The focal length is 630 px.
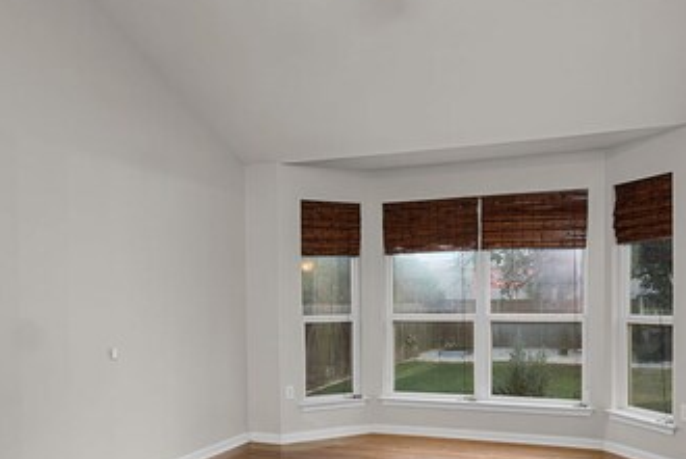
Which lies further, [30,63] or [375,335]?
[375,335]

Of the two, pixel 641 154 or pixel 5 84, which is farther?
pixel 641 154

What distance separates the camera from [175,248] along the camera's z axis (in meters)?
4.68

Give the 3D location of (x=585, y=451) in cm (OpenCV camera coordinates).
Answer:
(189, 173, 459)

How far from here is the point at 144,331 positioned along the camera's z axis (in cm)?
434

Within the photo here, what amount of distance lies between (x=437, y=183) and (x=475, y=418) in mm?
2033

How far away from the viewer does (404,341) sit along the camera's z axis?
5.57 meters

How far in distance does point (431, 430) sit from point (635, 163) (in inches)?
107

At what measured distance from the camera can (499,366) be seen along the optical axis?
17.0 feet

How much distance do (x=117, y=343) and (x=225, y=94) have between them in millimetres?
1911

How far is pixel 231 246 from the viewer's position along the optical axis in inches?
208

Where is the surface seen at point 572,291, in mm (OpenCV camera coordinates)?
(1876, 512, 4978)

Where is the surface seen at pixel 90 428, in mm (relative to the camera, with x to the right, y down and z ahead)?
(-1537, 1234, 3870)

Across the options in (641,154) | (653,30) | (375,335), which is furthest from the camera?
(375,335)

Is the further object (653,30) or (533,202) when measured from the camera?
(533,202)

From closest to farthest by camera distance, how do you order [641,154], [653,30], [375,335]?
1. [653,30]
2. [641,154]
3. [375,335]

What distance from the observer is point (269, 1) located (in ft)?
13.0

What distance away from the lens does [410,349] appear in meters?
5.55

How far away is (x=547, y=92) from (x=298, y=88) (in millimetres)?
1691

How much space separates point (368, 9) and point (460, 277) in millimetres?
2441

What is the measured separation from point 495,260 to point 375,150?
138cm

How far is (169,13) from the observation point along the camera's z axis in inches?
166

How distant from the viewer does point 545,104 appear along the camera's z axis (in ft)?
13.9
